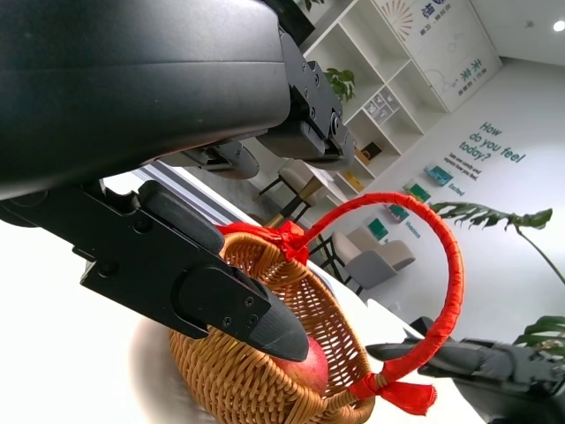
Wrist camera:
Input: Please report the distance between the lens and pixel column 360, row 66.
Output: 403 centimetres
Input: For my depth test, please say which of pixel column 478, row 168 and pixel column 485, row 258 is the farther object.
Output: Pixel column 478, row 168
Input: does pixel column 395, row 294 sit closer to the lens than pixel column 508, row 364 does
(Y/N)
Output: N
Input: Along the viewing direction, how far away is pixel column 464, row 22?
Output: 352 centimetres
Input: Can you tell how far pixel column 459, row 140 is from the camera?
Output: 369 centimetres
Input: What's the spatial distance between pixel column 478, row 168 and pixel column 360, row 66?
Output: 174 centimetres
